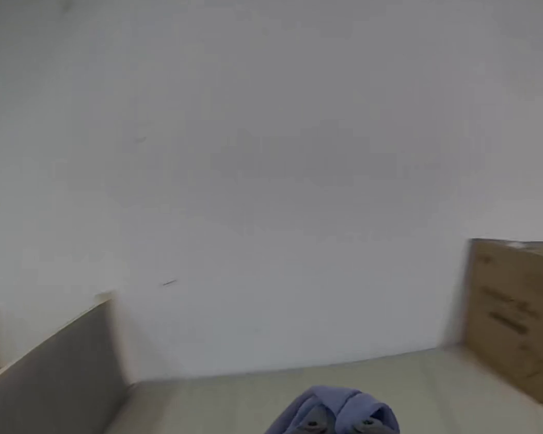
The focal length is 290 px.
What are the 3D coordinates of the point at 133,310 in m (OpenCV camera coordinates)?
(-0.563, 0.335, 1.063)

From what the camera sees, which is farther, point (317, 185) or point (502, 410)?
point (317, 185)

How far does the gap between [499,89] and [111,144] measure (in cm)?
170.8

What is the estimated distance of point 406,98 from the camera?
106.6cm

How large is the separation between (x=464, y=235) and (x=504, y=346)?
506mm

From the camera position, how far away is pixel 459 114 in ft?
3.504

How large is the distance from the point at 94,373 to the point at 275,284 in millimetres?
734

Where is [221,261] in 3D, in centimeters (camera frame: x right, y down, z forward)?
(-18.6, 15.5, 106.8)

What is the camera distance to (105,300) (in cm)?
104.2

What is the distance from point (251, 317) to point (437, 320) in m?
0.810

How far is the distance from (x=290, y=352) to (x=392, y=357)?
0.436 m

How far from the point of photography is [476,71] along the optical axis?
1066 mm

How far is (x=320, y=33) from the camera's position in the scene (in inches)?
41.83

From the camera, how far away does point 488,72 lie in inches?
41.99

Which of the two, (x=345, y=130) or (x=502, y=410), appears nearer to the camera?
(x=502, y=410)

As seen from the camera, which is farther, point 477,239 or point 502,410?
point 477,239

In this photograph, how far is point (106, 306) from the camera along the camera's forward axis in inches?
39.80

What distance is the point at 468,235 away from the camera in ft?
3.532

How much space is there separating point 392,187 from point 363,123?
276mm

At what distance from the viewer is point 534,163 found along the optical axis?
1.076 meters

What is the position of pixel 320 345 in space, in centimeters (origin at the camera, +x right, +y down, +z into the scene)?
(18.4, 50.6, 107.3)
